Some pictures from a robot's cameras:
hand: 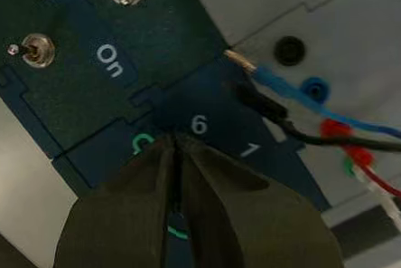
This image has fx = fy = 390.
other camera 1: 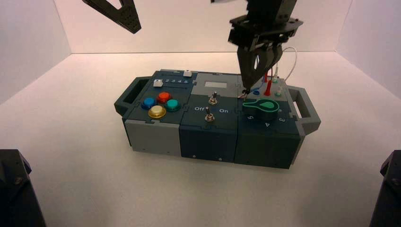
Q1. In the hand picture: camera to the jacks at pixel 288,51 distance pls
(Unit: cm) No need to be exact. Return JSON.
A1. {"value_cm": 17}

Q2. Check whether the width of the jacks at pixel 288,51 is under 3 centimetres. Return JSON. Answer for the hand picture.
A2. {"value": true}

